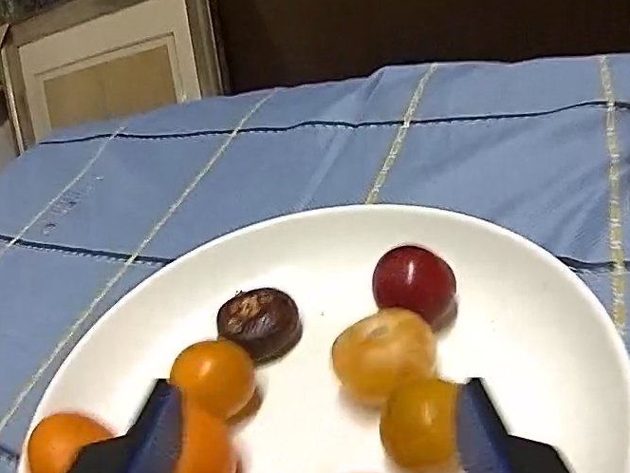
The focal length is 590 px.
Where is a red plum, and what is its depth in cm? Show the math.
Position in the image: (414, 280)
Edges: (375, 269), (455, 295)
Apparent size = sqrt((455 - 375)^2 + (295 - 269)^2) = 84 px
Physical size ≈ 3.8 cm
Depth = focal length * physical size / apparent size = 590 * 3.8 / 84 = 26.7 cm
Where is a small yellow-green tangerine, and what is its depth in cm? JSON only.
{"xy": [420, 423], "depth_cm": 19.6}
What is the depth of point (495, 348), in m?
0.248
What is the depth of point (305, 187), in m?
0.413
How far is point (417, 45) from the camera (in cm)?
102.5
